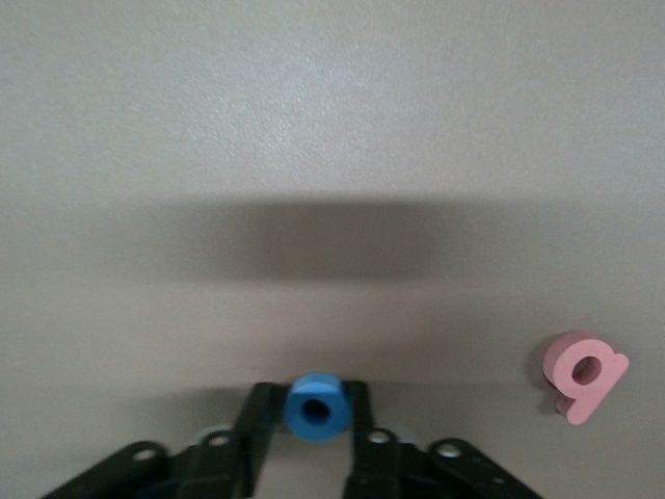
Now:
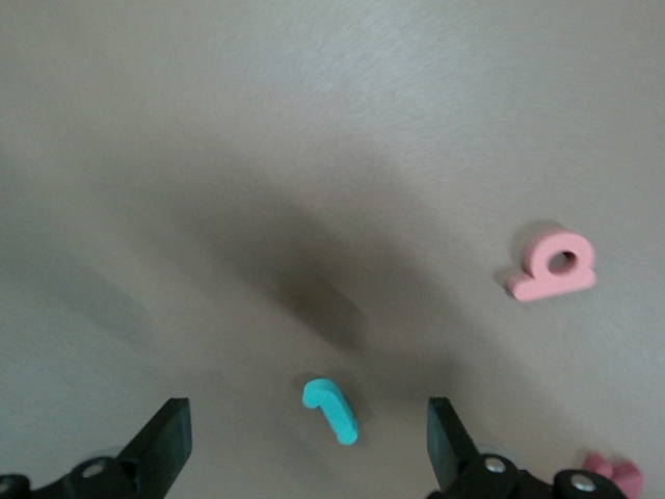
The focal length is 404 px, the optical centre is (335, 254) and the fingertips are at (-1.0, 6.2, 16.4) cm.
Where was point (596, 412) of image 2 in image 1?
out of view
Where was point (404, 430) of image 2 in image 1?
out of view
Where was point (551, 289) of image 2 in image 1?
[594, 402]
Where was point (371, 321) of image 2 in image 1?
out of view
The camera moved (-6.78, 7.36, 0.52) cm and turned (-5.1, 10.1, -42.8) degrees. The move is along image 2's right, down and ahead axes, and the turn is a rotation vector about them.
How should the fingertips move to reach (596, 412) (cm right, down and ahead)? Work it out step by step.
Same point in image 1: out of view, so can't triangulate
Depth by eye ≈ 18.5 cm
Right of the camera ≈ 12.1 cm
Down from the camera ≈ 7.3 cm
Offset = (right, down, depth) - fingertips = (12.1, 7.3, 18.5) - (-1.0, 6.2, 16.4) = (13.1, 1.1, 2.1) cm
Between the fingers? no
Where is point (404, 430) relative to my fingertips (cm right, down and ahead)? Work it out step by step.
Same point in image 1: out of view, so can't triangulate
Depth by eye ≈ 18.9 cm
Right of the camera = (x - centre x) × depth / focal length = (404 - 335) × 18.9 / 404 = 3.2 cm
Down from the camera = (y - centre y) × depth / focal length = (430 - 254) × 18.9 / 404 = 8.2 cm
Offset = (right, down, depth) - fingertips = (3.2, 8.2, 18.9) - (-1.0, 6.2, 16.4) = (4.2, 2.0, 2.5) cm
Between the fingers? no
